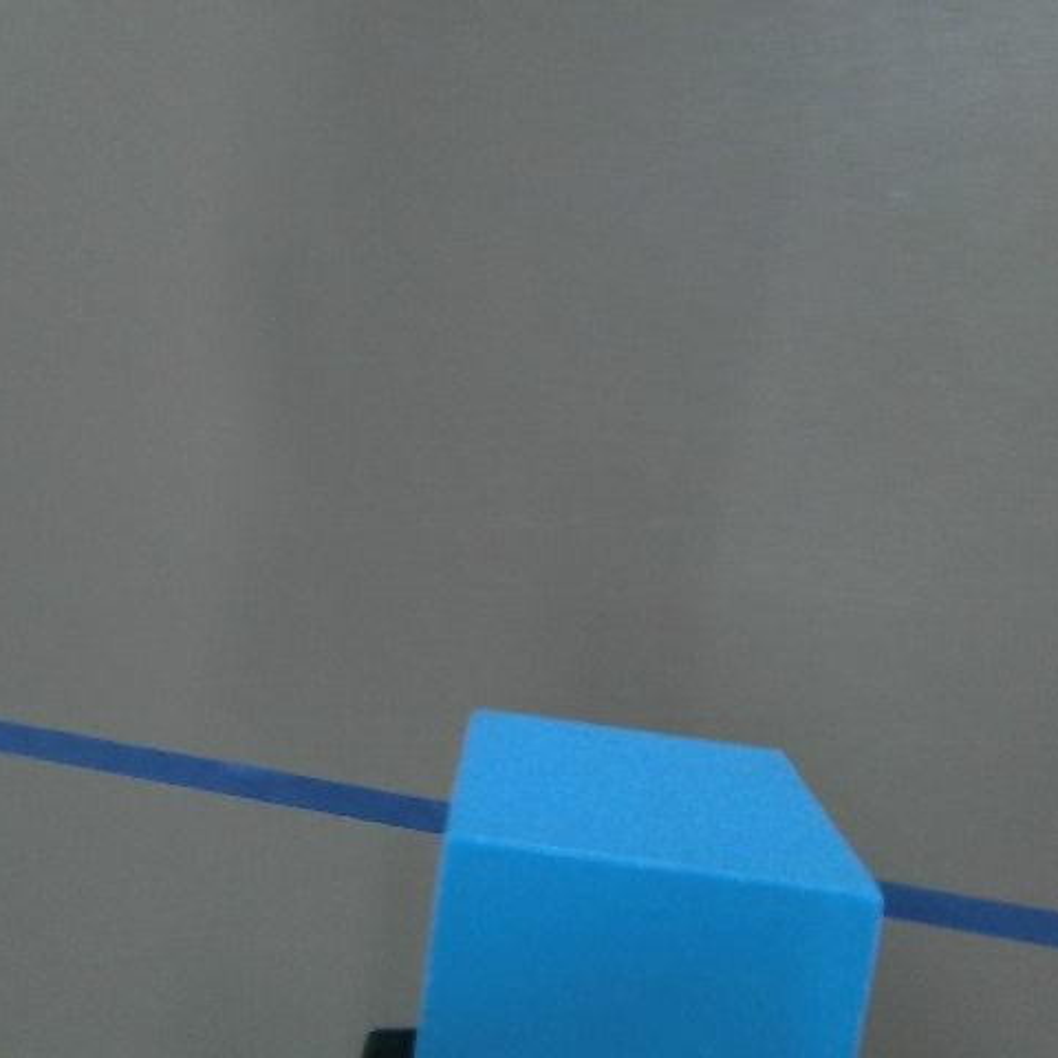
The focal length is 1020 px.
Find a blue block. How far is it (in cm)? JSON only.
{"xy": [653, 893], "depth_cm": 11.5}
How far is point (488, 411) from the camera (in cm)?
27.1
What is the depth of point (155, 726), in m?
0.286
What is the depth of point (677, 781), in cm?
13.9
